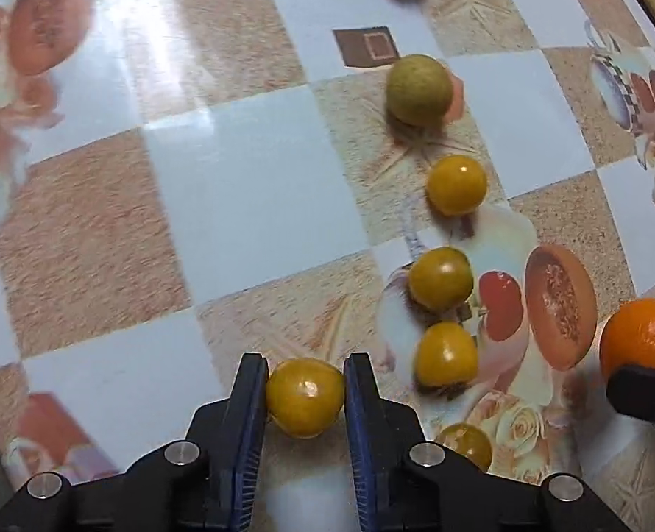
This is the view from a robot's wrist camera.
**Question:** What's the distance to point (521, 45) from the camera position? (in inches)
**Answer:** 7.6 in

**Question:** Estimate how far from the lens point (82, 140) is. (in inches)
**Answer:** 5.6 in

**Question:** Looking at this photo, what's the depth of point (525, 328)? (in inches)
**Answer:** 6.7 in

